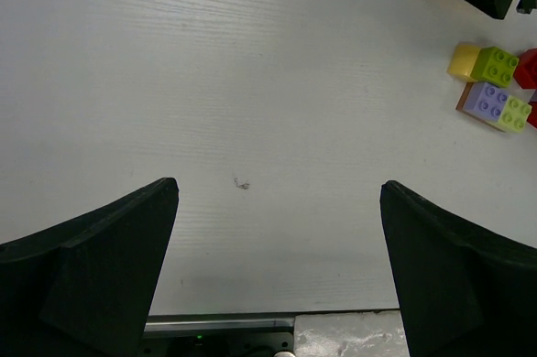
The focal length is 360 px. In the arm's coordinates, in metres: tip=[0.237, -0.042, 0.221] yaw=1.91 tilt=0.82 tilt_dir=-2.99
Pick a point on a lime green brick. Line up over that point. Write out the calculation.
Lime green brick: pixel (496, 66)
Spot straight below the gripper: (243, 145)
Gap right in the image ≈ 0.244 m
Gap up in the image ≈ 0.079 m
Image right, in the arm's axes = (cos(yaw), sin(yaw)) = (cos(1.91), sin(1.91)) = (-0.333, 0.943)
Image up, in the arm's axes = (-sin(yaw), cos(yaw)) = (-0.943, -0.333)
Move = gap right * image right + gap up * image up = 0.244 * (-0.333, 0.943) + 0.079 * (-0.943, -0.333) = (-0.156, 0.204) m
Goal = tip + move = (0.237, -0.042) + (-0.156, 0.204) = (0.081, 0.162) m
Distance to move = sqrt((-0.156)^2 + 0.204^2) = 0.257 m
Lined up to begin with (within 0.02 m)? 0.257 >= 0.02, so no
